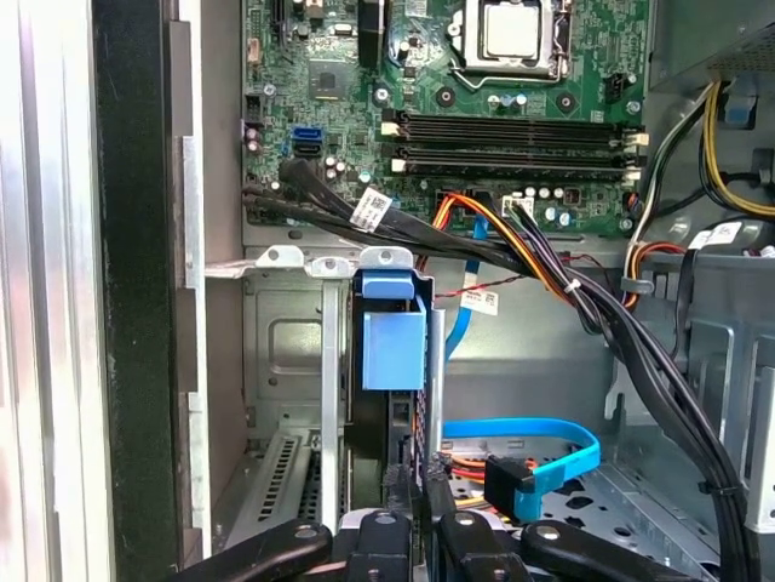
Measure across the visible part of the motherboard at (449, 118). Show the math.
True size ≈ 24.0 cm
Endpoints: (244, 118), (639, 118)
Apparent size = 639 − 244 = 395 px
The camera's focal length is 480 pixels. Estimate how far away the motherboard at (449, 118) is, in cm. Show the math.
Distance from the camera = focal length × true size / apparent size = 480 × 24.0 / 395 = 29.2 cm
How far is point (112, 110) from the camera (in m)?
0.130
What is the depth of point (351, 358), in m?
0.164
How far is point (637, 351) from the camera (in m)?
0.222
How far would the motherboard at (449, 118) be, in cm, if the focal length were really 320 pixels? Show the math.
Distance from the camera = focal length × true size / apparent size = 320 × 24.0 / 395 = 19.4 cm
